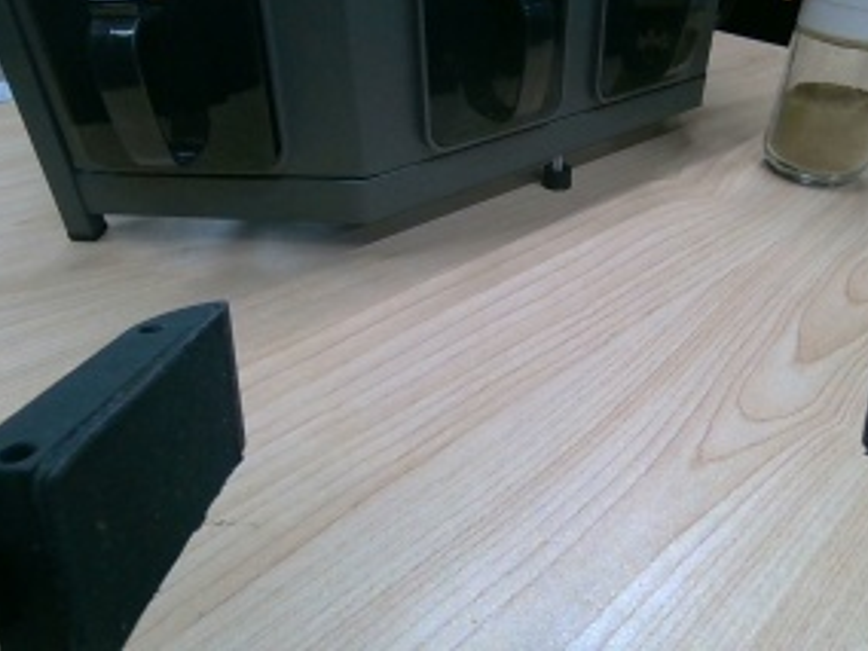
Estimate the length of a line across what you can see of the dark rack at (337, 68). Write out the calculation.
Actual size: about 35.7 cm
Edges: (7, 79), (704, 79)
Apparent size = 704 - 7 = 697 px
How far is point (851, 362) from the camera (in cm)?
25.3
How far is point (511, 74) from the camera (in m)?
0.281
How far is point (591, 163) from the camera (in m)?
0.404
